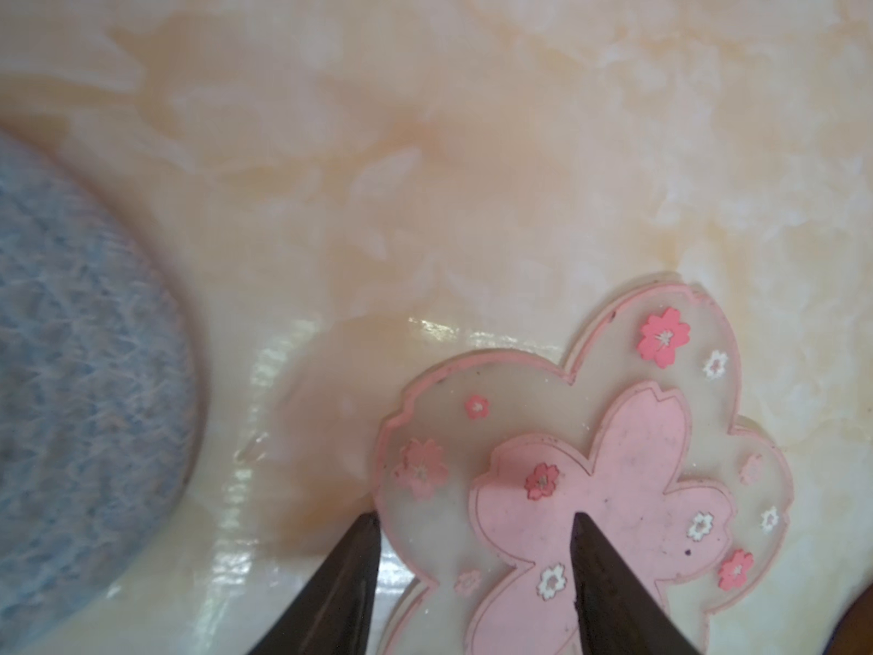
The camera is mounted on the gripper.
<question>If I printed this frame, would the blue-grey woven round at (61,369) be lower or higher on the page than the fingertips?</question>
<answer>higher</answer>
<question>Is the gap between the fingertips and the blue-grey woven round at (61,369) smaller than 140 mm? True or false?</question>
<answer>true</answer>
